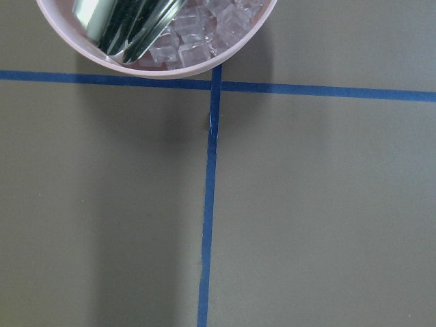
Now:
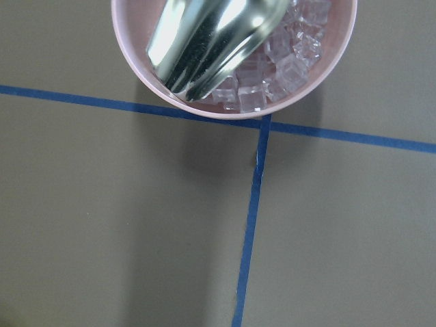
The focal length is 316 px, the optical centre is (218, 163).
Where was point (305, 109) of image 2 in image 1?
[255, 65]
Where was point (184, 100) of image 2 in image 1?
[122, 62]
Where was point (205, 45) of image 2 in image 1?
[138, 2]
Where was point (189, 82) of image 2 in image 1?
[126, 42]
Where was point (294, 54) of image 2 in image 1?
[234, 4]
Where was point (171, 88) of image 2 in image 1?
[106, 51]
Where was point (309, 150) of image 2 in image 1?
[263, 108]
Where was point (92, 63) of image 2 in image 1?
[26, 35]
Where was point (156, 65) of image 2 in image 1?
[85, 26]
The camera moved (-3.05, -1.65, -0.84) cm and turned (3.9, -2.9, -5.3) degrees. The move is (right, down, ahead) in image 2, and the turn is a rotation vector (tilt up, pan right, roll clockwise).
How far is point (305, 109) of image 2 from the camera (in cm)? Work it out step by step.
Match in image 1: (255, 65)
Lens distortion: small
Corrected for the turn = (255, 65) rotated by (-3.9, 2.9, 5.3) degrees = (278, 92)
Disparity in x = 278 - 305 = -27 px
Pixels from centre = 278 - 218 = 60 px
Depth = (focal length * move right - pixels from centre * move ahead) / disparity = (316 * (-3.05) - 60 * (-0.84)) / (-27) = (-963.8 - (-50.4)) / (-27) = -913.4 / (-27) = 33.8 cm
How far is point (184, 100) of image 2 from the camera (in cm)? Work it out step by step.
Match in image 1: (122, 62)
Lens distortion: small
Corrected for the turn = (122, 62) rotated by (-3.9, 2.9, 5.3) degrees = (149, 79)
Disparity in x = 149 - 184 = -35 px
Pixels from centre = 149 - 218 = -69 px
Depth = (focal length * move right - pixels from centre * move ahead) / disparity = (316 * (-3.05) - (-69) * (-0.84)) / (-35) = (-963.8 - 57.96) / (-35) = -1021.76 / (-35) = 29.2 cm
